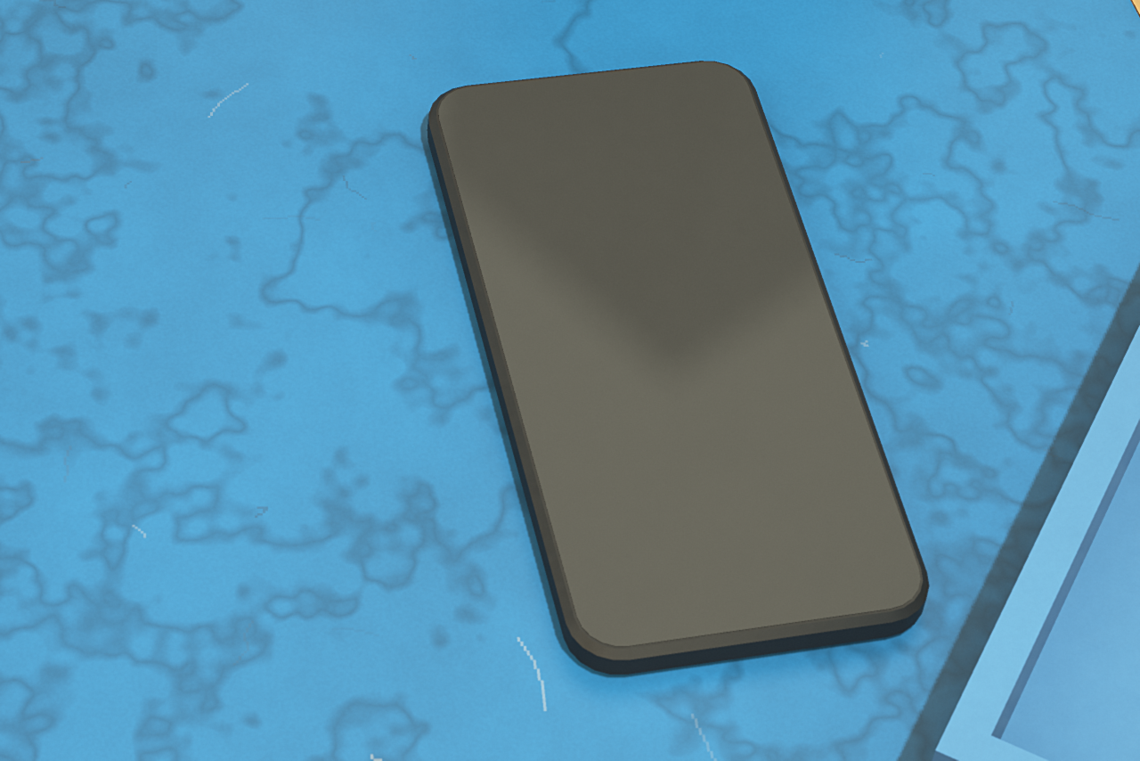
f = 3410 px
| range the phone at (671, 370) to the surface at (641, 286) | 22 mm |
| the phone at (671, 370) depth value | 683 mm |
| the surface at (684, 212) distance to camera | 709 mm |
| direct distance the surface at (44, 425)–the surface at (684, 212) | 140 mm |
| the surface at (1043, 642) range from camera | 647 mm |
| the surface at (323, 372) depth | 685 mm |
